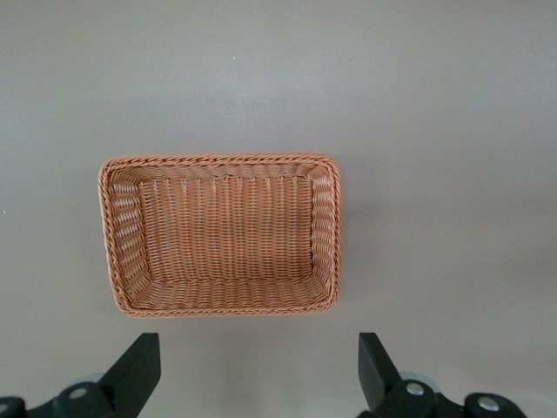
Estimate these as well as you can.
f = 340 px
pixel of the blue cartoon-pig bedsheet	Blue cartoon-pig bedsheet not visible.
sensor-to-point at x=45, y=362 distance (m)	0.596
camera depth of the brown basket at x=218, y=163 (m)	0.478
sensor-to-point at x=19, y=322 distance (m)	0.578
